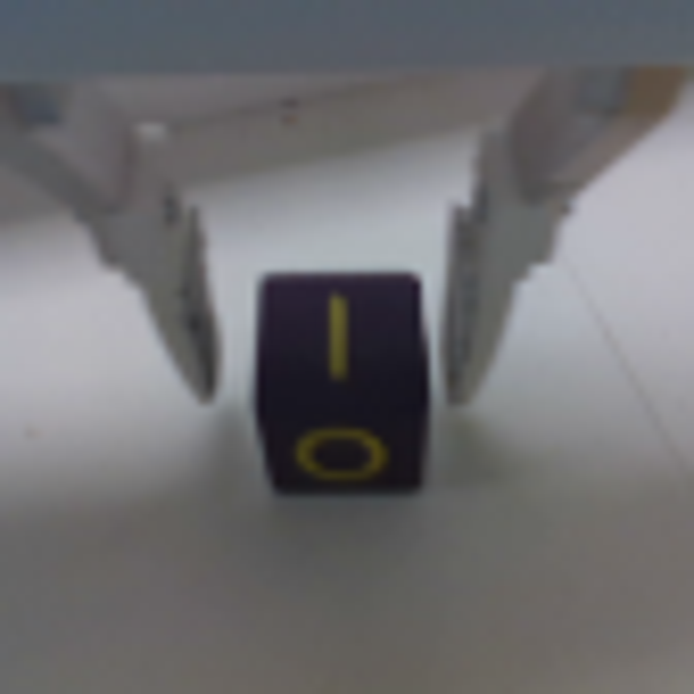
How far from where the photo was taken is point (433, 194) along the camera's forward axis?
0.238 metres

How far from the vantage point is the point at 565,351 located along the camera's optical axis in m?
0.209

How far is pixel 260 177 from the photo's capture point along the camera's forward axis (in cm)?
24.3

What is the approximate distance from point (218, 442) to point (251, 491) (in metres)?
0.015

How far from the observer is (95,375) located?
206mm

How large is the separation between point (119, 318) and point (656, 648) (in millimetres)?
141

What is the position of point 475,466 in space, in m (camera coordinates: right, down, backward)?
(0.026, 0.026, -0.192)

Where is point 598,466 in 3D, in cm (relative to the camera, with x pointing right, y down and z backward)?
(5.3, 2.6, -19.1)

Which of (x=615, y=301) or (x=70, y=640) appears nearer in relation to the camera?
(x=70, y=640)

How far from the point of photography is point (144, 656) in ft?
0.557

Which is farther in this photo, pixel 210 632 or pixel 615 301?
pixel 615 301

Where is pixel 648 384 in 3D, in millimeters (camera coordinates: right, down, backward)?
(68, 8, -204)

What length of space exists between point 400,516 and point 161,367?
0.221 ft

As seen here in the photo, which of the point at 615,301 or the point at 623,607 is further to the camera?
the point at 615,301

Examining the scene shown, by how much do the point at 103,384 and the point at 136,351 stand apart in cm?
1.1

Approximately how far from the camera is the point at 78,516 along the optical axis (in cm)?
18.6

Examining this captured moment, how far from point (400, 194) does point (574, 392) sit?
74 mm

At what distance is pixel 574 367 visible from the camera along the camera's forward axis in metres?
0.206

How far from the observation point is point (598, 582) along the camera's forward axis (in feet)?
0.580

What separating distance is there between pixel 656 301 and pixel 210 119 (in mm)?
137

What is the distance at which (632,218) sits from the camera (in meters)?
0.233
